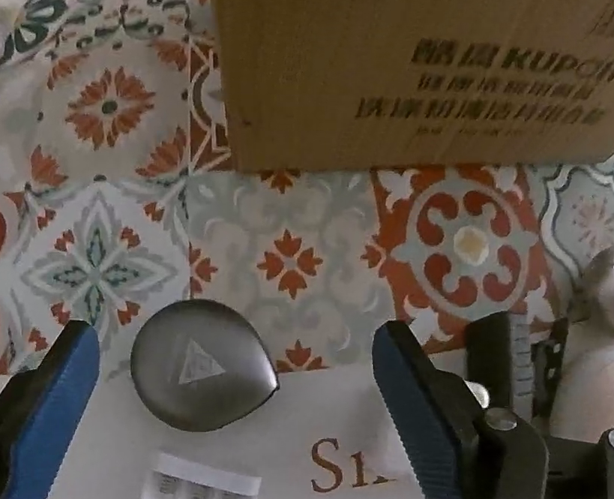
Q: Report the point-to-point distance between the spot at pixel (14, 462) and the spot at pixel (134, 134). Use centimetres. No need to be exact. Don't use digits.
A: twenty centimetres
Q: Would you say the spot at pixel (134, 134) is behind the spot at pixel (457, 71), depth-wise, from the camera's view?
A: yep
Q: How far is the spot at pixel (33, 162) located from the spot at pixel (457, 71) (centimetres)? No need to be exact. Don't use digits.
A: twenty-two centimetres
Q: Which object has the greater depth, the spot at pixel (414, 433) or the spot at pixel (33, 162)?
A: the spot at pixel (33, 162)
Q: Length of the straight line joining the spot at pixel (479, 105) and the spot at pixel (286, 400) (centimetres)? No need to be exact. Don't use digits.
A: fifteen centimetres
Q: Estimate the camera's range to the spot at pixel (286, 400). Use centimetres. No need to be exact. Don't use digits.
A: nineteen centimetres
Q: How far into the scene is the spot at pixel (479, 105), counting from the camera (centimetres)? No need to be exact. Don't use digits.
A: eighteen centimetres
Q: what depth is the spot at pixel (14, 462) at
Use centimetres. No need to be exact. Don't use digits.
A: six centimetres
